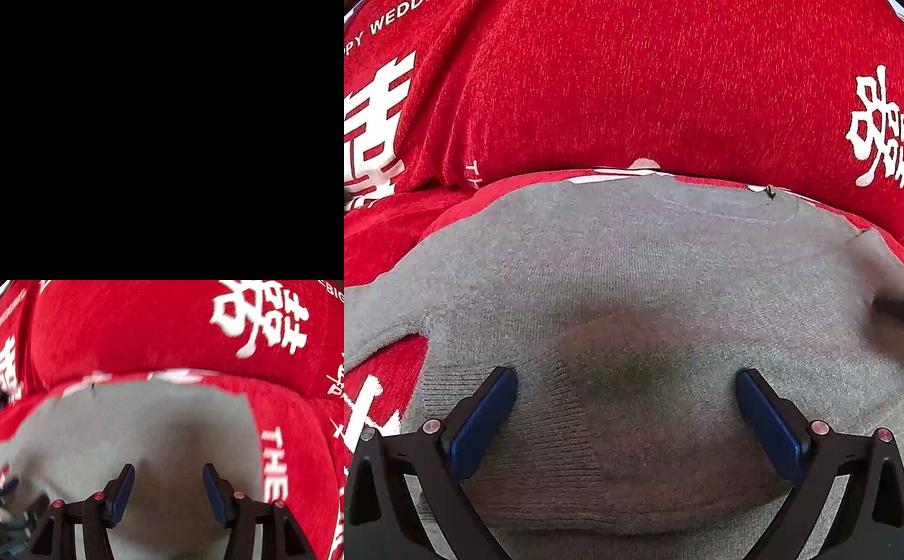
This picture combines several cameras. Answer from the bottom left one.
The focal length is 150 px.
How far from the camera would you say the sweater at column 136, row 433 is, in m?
0.173 meters
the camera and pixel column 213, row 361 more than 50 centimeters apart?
nope
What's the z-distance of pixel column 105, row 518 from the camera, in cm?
5.8 centimeters
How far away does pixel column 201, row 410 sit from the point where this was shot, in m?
0.184 meters
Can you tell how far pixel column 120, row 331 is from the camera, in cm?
20.6 centimeters
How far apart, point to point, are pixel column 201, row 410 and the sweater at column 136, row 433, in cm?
8.6 centimeters
